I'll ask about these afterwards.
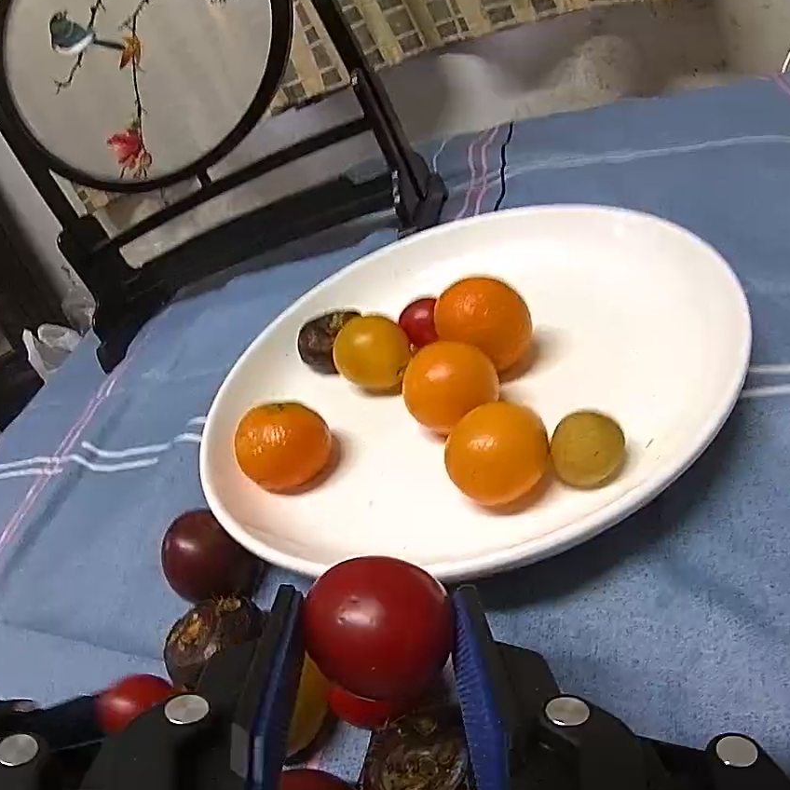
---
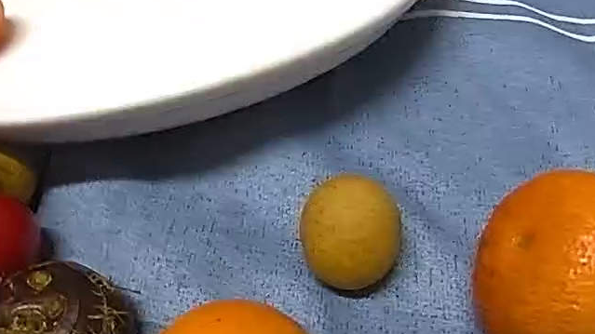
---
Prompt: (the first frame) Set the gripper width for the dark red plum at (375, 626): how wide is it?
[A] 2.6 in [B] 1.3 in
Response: [B] 1.3 in

